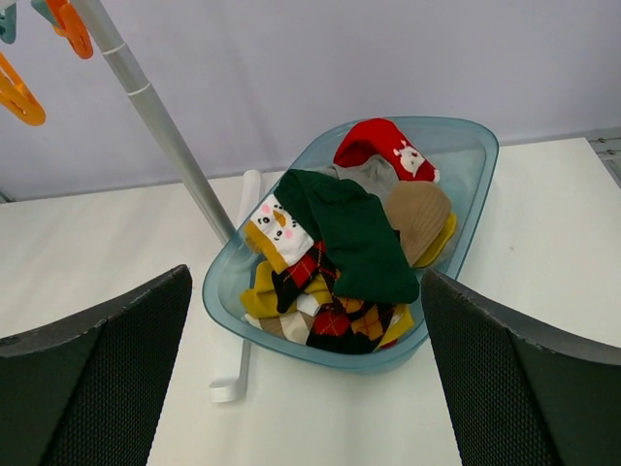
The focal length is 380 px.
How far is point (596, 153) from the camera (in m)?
0.503
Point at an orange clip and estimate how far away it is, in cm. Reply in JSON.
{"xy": [72, 28], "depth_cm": 28.6}
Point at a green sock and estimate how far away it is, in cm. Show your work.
Pixel: (337, 213)
Edge pixels: (310, 170), (390, 302)
Size in the image = √((390 - 310)² + (302 - 170)²) = 154 px
Physical size ≈ 14.4 cm
Depth = focal length · physical size / size in the image = 380 · 14.4 / 154 = 35.5 cm
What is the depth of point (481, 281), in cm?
40.8
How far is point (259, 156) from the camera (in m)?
0.653
